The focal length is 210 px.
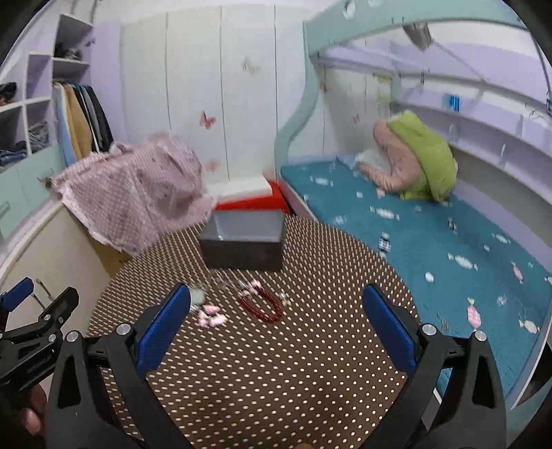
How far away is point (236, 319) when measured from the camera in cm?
28.3

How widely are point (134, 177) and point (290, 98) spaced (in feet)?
4.045

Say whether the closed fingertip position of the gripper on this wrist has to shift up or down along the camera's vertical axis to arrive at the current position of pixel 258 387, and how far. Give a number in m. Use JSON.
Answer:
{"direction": "down", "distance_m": 0.153}

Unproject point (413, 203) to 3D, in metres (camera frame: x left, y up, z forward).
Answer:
(-0.851, 0.133, 1.117)

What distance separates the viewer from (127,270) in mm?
365

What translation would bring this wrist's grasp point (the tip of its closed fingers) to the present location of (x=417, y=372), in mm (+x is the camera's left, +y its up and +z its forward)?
(-43, -10, -86)

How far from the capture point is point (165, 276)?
1.174 feet

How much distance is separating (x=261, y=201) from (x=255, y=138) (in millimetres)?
513

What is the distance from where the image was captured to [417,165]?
104.2 centimetres

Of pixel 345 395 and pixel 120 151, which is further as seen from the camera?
pixel 120 151

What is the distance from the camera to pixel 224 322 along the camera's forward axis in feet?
0.914

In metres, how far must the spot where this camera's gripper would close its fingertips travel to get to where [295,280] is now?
0.223

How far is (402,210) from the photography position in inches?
41.44

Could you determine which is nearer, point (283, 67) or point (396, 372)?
point (396, 372)

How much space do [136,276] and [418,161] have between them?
1.418 meters

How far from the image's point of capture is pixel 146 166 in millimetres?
827

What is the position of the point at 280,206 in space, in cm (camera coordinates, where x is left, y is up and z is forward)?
(-3.5, 12.6, 146.7)

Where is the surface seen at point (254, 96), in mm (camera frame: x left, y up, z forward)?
(152, 935, 1343)

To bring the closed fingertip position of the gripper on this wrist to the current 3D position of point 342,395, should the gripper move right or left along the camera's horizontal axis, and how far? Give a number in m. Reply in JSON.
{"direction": "right", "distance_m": 0.076}

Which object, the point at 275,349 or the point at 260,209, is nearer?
the point at 275,349

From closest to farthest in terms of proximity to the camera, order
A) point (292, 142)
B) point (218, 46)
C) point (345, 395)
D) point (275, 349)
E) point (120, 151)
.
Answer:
point (345, 395)
point (275, 349)
point (120, 151)
point (218, 46)
point (292, 142)

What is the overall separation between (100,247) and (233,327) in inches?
42.42

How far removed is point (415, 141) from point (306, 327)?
1.321 m

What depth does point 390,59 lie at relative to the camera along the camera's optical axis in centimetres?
128.6

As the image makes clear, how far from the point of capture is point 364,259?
0.374m

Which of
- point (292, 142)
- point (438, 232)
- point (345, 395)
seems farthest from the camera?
point (292, 142)

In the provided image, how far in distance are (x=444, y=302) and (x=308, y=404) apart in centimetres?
65.5
